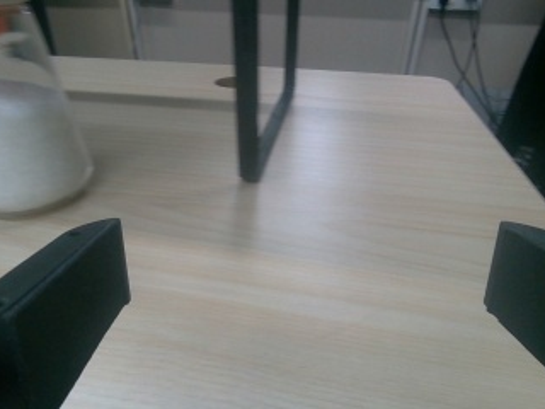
how far away is the spot at <138, 43> from the spot at <51, 172>
A) 652 millimetres
B) 426 millimetres
C) 998 millimetres
D) 1528 millimetres
D
So how far away from us is the spot at <230, 389> in this picture?
A) 108 millimetres
B) 178 millimetres
B
Could you check which is nearer to the camera, the spot at <453, 31> or the spot at <487, 375>?
A) the spot at <487, 375>
B) the spot at <453, 31>
A
What's the camera depth reading for the spot at <435, 374>?
A) 184 millimetres
B) 68 millimetres
C) 112 millimetres
A
hey which is further back, the spot at <138, 43> or the spot at <51, 172>
A) the spot at <51, 172>
B) the spot at <138, 43>
B
